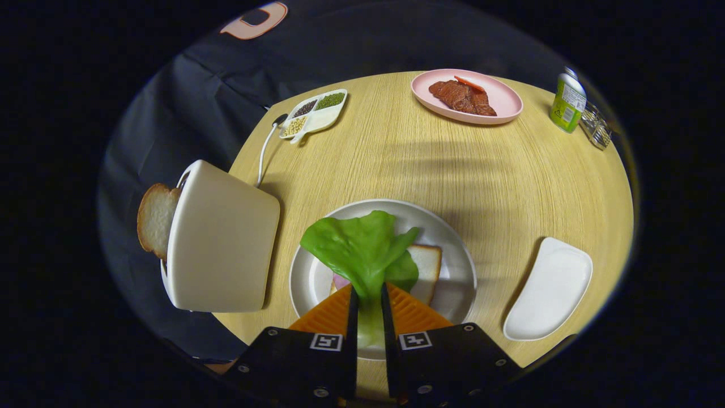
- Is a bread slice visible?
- Yes.
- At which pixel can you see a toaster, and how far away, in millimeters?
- (221, 243), 166mm
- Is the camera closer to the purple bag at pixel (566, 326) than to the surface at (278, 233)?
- Not visible.
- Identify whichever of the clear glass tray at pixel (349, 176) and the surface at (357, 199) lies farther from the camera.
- No clear glass tray in view.
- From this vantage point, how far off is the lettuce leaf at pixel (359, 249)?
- 154mm.
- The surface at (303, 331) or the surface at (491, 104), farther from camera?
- The surface at (491, 104).
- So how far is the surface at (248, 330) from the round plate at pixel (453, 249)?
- 388mm.
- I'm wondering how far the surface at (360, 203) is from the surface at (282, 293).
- 192mm.
